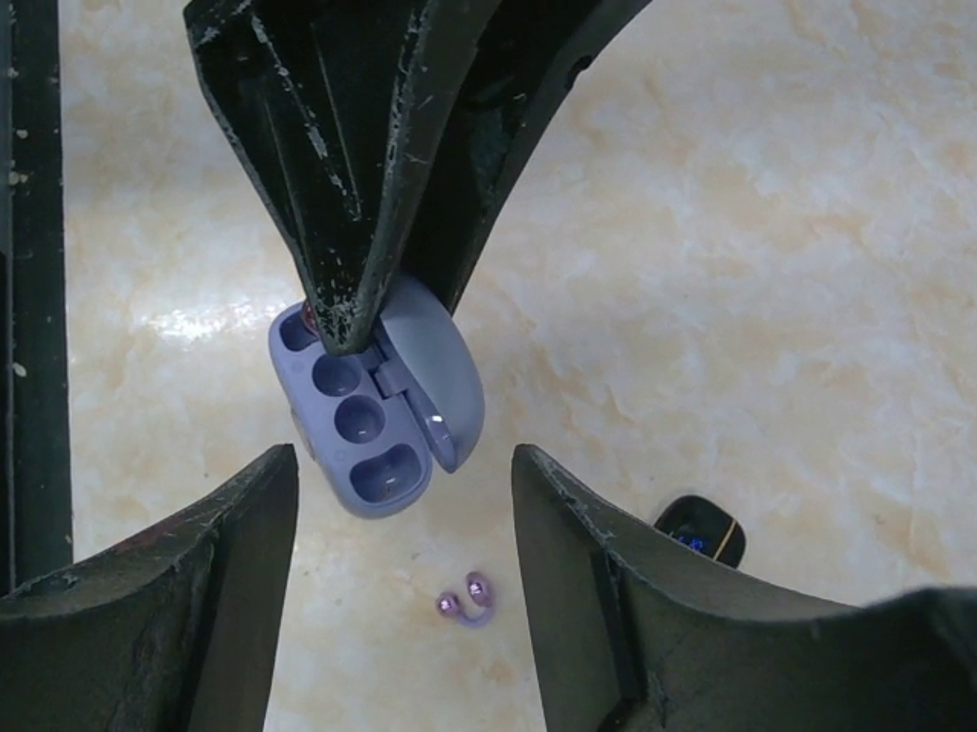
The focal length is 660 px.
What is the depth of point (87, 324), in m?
0.383
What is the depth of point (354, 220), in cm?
15.1
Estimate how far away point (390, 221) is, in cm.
14.4
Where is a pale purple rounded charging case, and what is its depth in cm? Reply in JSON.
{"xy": [388, 403], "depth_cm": 16.9}
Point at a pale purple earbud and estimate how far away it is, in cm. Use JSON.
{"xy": [478, 586], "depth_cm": 34.3}
